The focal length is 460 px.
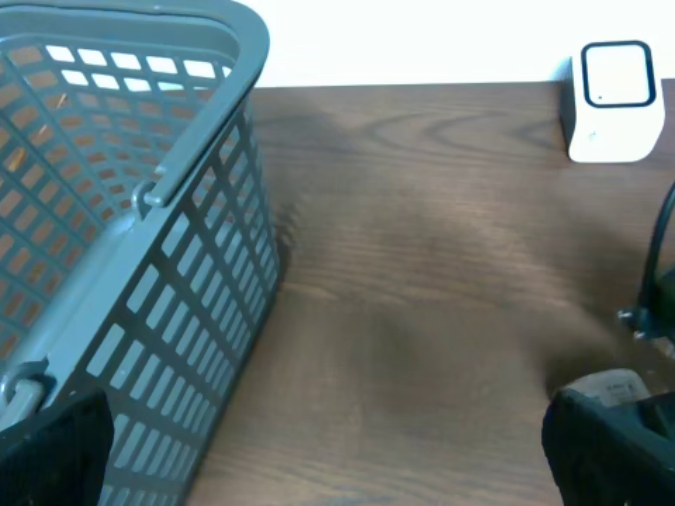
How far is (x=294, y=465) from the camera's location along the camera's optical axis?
1.333ft

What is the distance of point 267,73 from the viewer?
2.217ft

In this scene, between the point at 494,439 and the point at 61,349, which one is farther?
the point at 494,439

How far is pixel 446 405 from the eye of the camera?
1.372 feet

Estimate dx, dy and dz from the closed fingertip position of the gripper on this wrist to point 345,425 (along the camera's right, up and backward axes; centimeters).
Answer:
(1.1, -12.5, -32.5)

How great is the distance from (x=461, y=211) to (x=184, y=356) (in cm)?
35.1

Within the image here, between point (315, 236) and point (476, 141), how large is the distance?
0.787 feet

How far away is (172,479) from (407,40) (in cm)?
56.9

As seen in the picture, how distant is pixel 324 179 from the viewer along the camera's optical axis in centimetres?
58.2

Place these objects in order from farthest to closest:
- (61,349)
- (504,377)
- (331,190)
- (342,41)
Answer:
(342,41)
(331,190)
(504,377)
(61,349)

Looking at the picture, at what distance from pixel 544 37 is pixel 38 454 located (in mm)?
665

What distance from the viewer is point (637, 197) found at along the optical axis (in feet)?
1.671

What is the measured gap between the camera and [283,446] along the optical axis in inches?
16.39

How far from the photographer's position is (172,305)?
27.4 centimetres

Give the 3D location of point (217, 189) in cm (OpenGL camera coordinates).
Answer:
(-7.7, 4.1, -29.0)

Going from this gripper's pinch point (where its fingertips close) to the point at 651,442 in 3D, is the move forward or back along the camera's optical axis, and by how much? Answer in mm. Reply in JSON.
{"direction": "back", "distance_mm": 23}

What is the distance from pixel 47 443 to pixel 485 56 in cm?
65.6

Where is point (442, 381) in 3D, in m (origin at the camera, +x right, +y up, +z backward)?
(0.098, -0.121, -0.430)

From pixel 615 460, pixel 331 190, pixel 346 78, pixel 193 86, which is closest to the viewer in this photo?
pixel 615 460

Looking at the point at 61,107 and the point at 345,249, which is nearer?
the point at 61,107

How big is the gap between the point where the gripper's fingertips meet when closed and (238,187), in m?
0.247

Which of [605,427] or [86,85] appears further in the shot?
[86,85]

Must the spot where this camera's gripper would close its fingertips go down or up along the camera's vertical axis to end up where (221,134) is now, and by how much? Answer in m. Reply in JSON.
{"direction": "up", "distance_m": 0.099}

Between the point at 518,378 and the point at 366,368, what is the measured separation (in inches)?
5.51

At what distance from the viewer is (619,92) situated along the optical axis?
50.2 centimetres

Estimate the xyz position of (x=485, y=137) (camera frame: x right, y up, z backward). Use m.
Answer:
(0.188, 0.147, -0.585)

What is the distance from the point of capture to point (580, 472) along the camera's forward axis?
8.7cm
